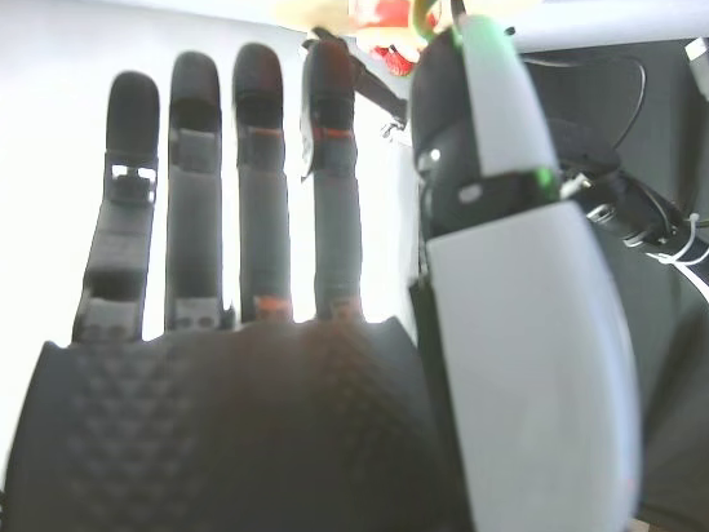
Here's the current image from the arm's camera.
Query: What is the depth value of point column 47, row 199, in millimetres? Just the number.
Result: 300
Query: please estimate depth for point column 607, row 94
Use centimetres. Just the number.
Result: 70.2
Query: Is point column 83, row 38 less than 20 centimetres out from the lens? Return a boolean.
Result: False
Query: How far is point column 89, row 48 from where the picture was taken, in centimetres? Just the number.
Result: 30.2
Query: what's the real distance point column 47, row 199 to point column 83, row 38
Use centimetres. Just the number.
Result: 12.6
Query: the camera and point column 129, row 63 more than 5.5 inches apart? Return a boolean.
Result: True
